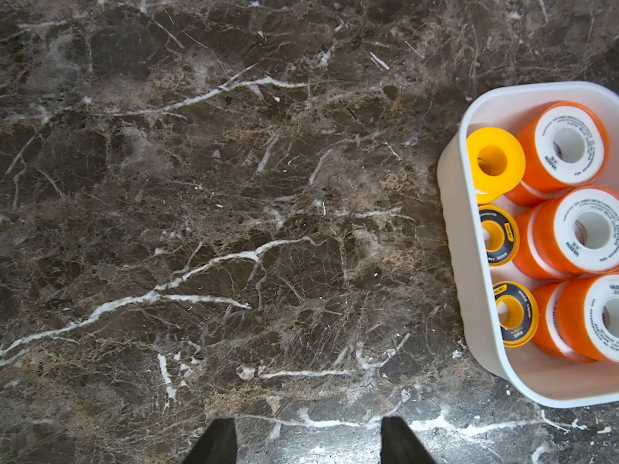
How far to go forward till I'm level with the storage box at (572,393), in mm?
101 millimetres

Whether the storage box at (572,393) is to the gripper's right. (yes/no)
yes

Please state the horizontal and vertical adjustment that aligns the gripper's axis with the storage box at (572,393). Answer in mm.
209 millimetres to the right, 101 millimetres down

